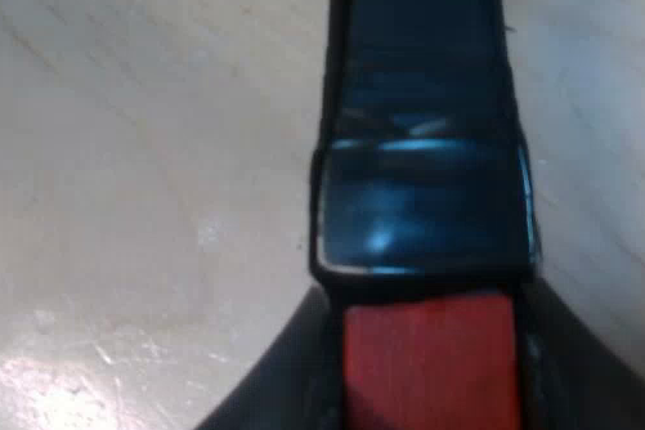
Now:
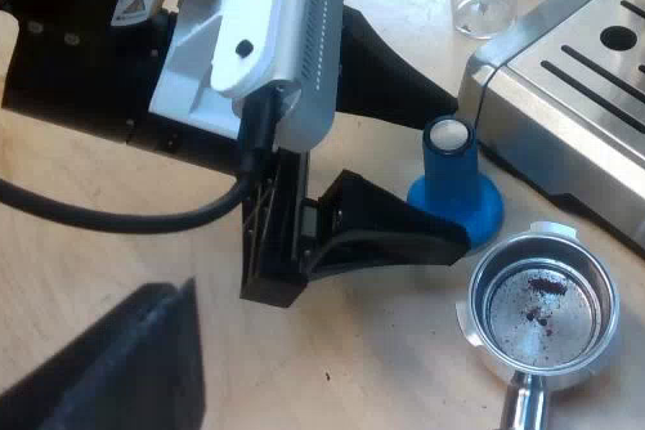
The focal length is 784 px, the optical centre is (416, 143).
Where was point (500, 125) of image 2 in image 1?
out of view
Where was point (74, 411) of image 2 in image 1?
on the gripper
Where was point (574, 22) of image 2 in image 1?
out of view
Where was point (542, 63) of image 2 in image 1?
out of view
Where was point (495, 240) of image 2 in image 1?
out of view
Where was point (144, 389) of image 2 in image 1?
on the gripper
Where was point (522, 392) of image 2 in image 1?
out of view
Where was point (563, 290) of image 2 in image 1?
out of view
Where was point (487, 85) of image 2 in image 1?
out of view
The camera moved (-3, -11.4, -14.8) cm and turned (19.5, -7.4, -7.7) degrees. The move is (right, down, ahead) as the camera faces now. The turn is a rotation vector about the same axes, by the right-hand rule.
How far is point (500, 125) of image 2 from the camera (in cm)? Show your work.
In image 1: out of view, so can't triangulate
Depth by eye: about 40.6 cm
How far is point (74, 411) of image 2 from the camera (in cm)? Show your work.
In image 1: it moves with the camera, so can't triangulate
Depth by eye: about 7.3 cm
